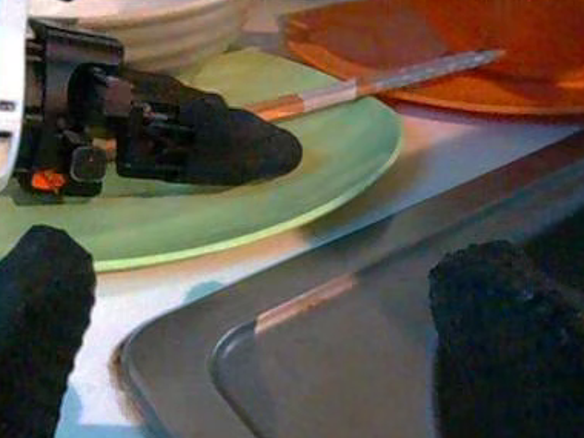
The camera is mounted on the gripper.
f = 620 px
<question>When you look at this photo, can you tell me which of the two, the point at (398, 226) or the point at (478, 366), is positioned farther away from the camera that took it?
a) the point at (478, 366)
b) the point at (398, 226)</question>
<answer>b) the point at (398, 226)</answer>
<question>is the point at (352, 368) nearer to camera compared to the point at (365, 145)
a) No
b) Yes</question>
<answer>b) Yes</answer>
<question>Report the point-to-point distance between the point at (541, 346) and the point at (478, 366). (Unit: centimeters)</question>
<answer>1.5 centimeters</answer>
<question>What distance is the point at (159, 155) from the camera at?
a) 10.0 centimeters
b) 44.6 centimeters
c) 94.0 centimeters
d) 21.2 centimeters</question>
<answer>d) 21.2 centimeters</answer>
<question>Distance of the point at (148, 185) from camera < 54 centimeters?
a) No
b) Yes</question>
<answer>b) Yes</answer>
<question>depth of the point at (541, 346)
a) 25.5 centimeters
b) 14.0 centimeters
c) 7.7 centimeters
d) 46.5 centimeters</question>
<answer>c) 7.7 centimeters</answer>
